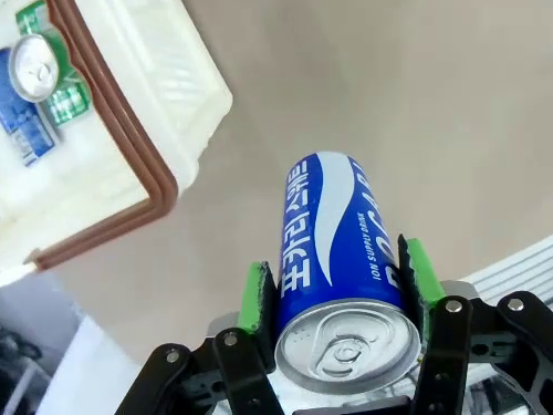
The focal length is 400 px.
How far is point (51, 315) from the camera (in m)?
1.613
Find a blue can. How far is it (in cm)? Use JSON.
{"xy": [337, 266], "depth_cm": 12.4}
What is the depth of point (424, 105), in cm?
40.5
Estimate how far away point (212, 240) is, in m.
0.463
